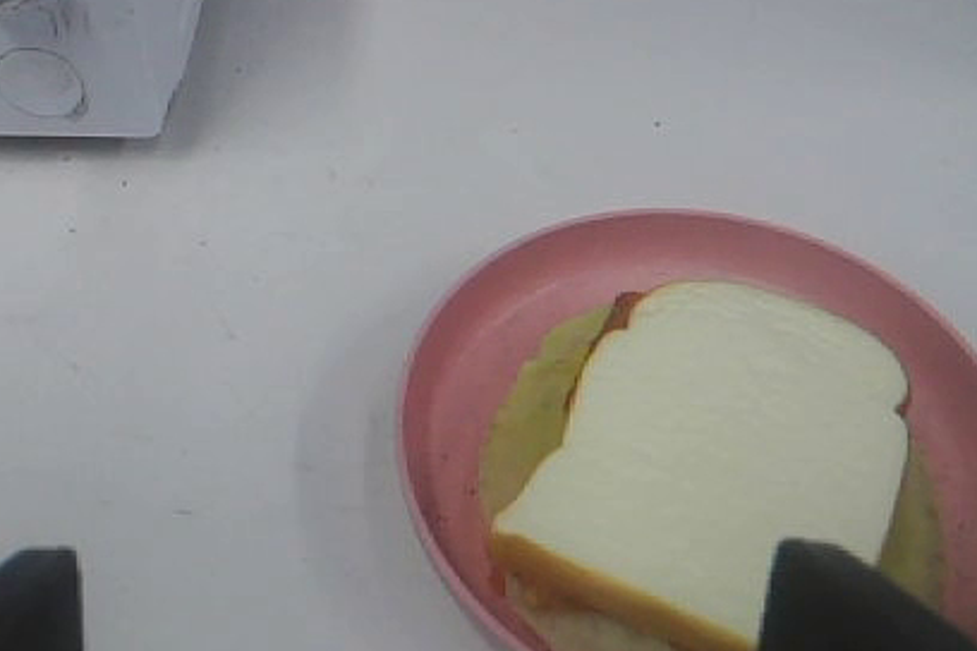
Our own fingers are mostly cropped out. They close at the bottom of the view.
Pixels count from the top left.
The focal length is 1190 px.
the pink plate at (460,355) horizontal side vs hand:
right
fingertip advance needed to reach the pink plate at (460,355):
30.5 centimetres
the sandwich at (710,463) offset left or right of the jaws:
right 9.3 centimetres
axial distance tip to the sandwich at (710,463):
22.4 centimetres
